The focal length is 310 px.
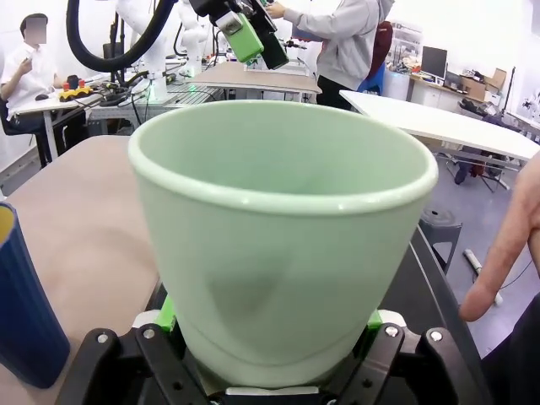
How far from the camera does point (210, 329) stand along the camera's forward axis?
0.08 metres

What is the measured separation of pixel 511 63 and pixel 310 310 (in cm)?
454.9

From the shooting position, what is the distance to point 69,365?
0.558ft

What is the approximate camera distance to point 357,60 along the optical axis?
1314mm

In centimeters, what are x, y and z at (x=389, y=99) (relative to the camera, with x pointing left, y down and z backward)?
(-55.2, -51.3, -129.0)

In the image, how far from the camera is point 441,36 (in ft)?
10.79

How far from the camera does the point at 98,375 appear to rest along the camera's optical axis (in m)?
0.07

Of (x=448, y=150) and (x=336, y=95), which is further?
(x=336, y=95)

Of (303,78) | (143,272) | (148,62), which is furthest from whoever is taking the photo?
(303,78)

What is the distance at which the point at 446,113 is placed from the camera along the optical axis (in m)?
1.28

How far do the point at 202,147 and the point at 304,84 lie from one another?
1372mm

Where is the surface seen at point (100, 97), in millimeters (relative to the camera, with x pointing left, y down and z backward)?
(955, -630, -1446)

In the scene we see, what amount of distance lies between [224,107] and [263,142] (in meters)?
0.02

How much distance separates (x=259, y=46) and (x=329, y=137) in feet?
0.48

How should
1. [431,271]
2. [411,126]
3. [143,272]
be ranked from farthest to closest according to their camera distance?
[411,126] → [431,271] → [143,272]

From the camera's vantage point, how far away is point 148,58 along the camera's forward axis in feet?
4.22

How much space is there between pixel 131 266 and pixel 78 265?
5.9 cm

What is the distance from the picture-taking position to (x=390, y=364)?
0.08 m

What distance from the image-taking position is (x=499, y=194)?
2638 mm

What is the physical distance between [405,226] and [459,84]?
13.435 ft

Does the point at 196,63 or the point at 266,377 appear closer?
the point at 266,377

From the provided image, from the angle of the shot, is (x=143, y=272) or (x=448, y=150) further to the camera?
(x=448, y=150)

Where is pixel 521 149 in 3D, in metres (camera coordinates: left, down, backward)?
(-1.039, -0.249, -0.945)
